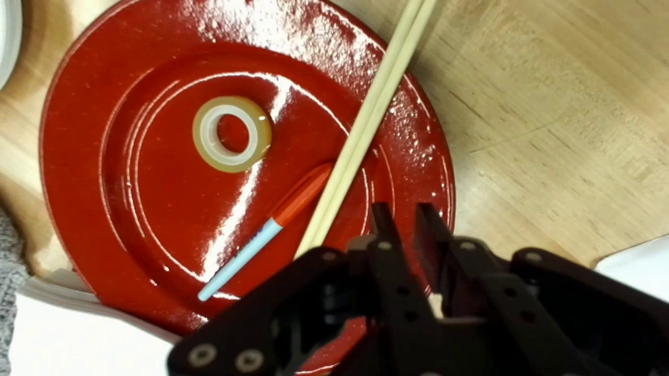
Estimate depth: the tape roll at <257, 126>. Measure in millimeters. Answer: 228 millimeters.
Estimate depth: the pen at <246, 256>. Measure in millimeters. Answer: 258 millimeters.
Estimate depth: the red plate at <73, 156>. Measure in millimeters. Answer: 243 millimeters.
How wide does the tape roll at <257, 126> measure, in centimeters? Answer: 4.7 centimeters.
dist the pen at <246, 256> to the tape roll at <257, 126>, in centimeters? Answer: 9.0 centimeters.
